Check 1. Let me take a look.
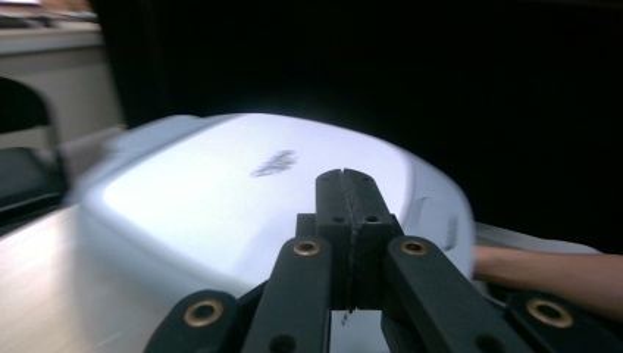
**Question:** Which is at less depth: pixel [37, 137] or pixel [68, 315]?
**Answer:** Pixel [68, 315].

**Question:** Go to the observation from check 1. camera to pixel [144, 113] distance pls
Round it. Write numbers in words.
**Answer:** One hundred forty-three centimetres.

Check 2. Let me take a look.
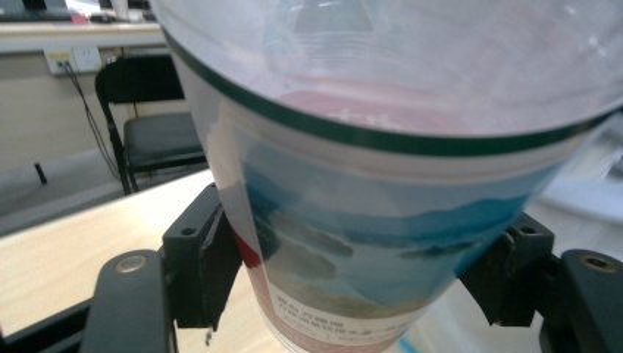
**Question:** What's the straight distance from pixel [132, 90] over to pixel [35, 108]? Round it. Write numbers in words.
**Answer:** Fifty-five centimetres.

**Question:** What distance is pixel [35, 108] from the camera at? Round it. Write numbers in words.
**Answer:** One hundred sixteen centimetres.

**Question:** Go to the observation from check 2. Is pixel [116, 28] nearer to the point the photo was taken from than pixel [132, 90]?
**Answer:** No.

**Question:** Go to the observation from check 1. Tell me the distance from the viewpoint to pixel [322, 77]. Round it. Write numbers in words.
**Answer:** One hundred nine centimetres.

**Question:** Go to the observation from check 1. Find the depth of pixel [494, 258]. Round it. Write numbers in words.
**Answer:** Thirty-nine centimetres.

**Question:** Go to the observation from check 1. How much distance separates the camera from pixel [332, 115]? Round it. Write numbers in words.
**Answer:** One hundred fourteen centimetres.

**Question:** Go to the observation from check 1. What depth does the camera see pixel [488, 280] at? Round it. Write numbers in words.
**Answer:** Thirty-nine centimetres.

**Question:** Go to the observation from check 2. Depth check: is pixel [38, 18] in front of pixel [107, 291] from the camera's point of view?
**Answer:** No.

